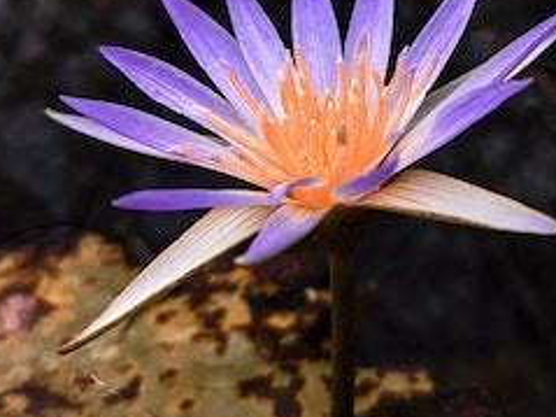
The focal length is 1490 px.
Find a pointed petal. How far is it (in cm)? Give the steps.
Position in the image: (177, 264)
Edges: (61, 350), (268, 208)
Size in pixels = sqrt((268 - 61)^2 + (350 - 208)^2) = 251 px
Physical size ≈ 5.1 cm
Distance = focal length * physical size / size in pixels = 1490 * 5.1 / 251 = 30.3 cm
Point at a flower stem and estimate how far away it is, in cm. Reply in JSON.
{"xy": [343, 348], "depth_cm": 33.8}
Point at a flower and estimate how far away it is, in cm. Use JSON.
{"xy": [308, 119], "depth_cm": 33.0}
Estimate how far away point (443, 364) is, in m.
0.389
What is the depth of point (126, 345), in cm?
38.6
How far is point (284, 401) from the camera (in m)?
0.371
